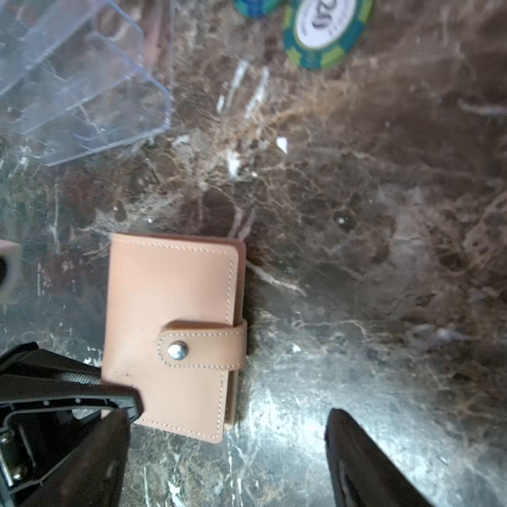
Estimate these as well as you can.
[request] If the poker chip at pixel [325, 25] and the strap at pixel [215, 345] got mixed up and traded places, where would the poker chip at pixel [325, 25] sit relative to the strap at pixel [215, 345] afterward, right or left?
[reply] left
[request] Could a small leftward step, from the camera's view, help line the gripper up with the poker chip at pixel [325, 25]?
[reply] no
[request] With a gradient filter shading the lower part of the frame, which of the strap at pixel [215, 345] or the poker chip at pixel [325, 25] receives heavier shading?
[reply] the strap
